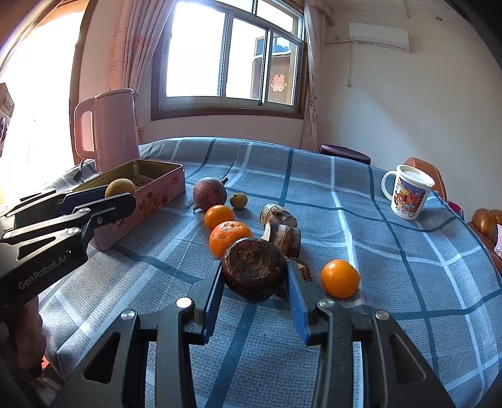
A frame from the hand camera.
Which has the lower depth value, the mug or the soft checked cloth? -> The soft checked cloth
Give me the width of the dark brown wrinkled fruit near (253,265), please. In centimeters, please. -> 3.7 cm
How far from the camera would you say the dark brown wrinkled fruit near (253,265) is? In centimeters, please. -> 10.6 cm
